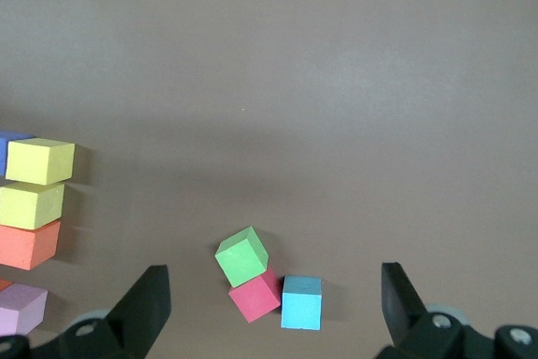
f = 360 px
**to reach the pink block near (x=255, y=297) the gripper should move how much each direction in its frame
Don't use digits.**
Left six centimetres, down twenty-four centimetres, forward thirty-seven centimetres

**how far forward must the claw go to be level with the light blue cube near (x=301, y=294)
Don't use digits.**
Thirty-eight centimetres

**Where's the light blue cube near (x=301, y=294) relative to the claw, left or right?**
Right

